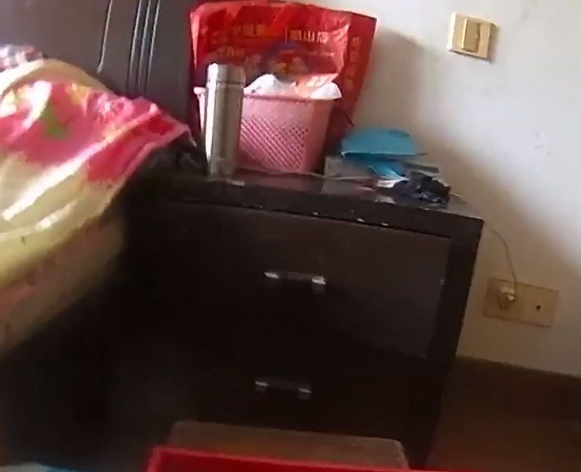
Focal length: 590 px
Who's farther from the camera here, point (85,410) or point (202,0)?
point (202,0)

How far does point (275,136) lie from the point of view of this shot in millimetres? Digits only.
1062

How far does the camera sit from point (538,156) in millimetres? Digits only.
1223

